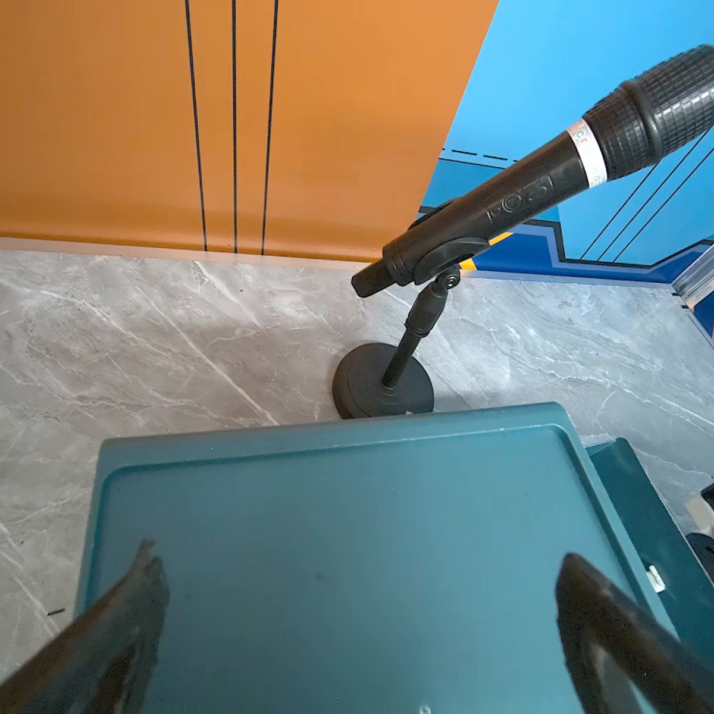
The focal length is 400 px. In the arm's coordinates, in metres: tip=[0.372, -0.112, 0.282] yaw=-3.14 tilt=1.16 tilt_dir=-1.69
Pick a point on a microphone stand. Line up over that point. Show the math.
Microphone stand: at (379, 385)
Spot straight below the gripper: (273, 655)
Error right in the image ~ 0.080 m
Error up in the image ~ 0.223 m
Image right, in the arm's axes = (cos(yaw), sin(yaw)) = (cos(-3.14), sin(-3.14)) = (-1.000, -0.002)
Image up, in the arm's axes = (-sin(yaw), cos(yaw)) = (0.002, -1.000)
Move = error right * image right + error up * image up = 0.080 * (-1.000, -0.002) + 0.223 * (0.002, -1.000) = (-0.080, -0.223) m
Target = tip + move = (0.372, -0.112) + (-0.080, -0.223) = (0.292, -0.335) m
Length of the move = sqrt((-0.080)**2 + (-0.223)**2) = 0.237 m
Already lined up (within 0.02 m)? 0.237 >= 0.02, so no
